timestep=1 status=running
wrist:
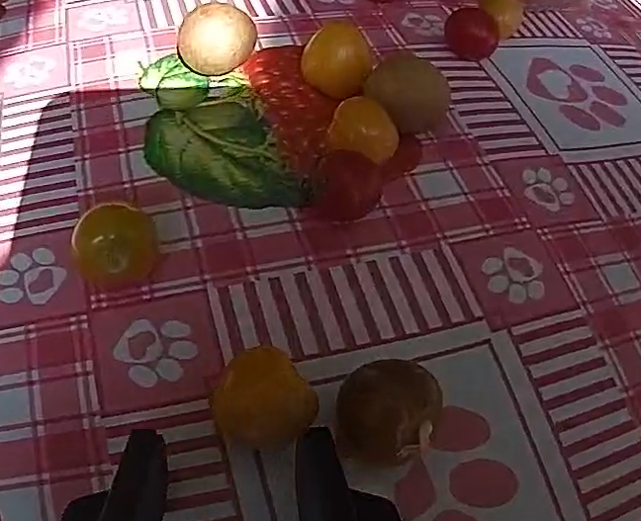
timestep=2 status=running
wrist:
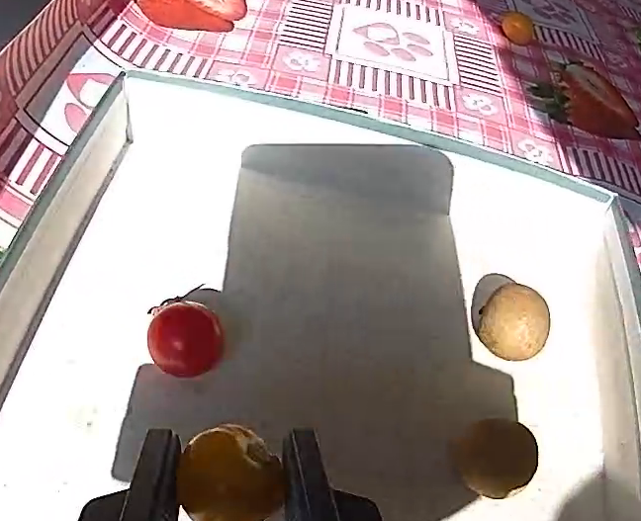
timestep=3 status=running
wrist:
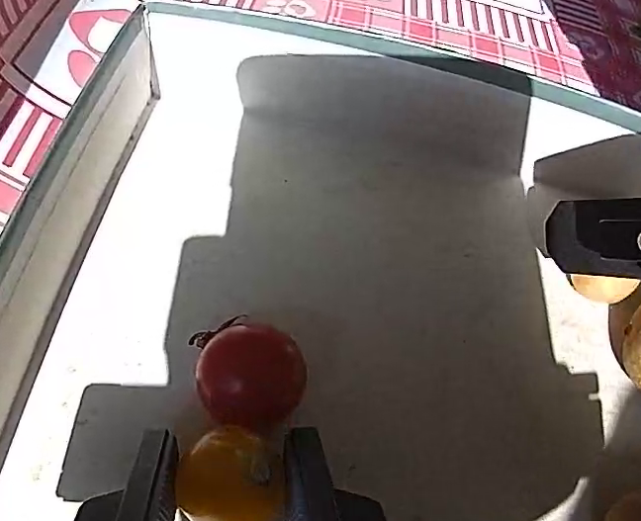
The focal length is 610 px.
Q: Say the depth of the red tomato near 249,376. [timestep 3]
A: 118mm from the camera.
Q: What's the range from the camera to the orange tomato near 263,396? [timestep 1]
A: Estimated at 118mm.
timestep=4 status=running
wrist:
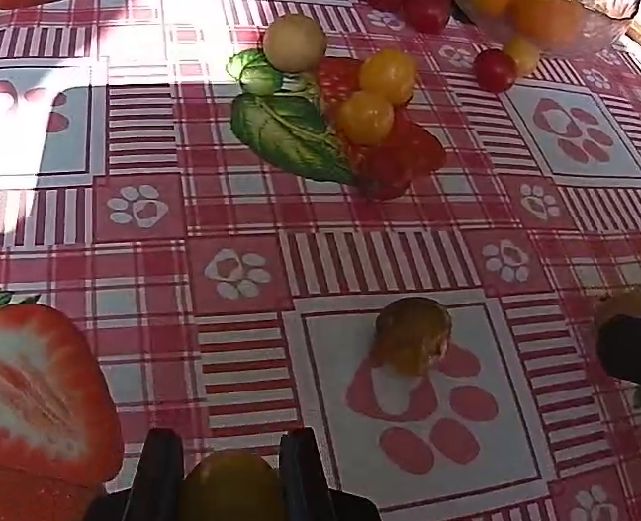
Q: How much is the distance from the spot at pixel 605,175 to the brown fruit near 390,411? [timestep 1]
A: Around 132mm, point to point.
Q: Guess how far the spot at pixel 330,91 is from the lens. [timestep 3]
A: I'd estimate 173mm.
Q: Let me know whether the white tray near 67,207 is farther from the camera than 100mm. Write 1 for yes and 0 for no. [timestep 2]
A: 1
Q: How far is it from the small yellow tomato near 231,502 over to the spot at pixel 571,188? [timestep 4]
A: Best guess: 207mm.
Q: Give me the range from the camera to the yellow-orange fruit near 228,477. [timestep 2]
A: 108mm, roughly.
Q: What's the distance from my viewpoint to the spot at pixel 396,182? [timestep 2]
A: The depth is 244mm.
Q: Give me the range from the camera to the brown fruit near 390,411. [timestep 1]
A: That's 118mm.
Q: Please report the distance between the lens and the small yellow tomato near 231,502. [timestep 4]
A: 106mm, roughly.
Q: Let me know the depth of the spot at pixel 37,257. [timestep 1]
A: The depth is 148mm.
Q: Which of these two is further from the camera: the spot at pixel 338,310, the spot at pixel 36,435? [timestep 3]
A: The spot at pixel 338,310 is deeper.
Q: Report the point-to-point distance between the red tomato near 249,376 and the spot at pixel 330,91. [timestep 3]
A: They're about 93mm apart.
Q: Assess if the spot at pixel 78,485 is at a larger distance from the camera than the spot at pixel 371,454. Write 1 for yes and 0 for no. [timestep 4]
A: 0
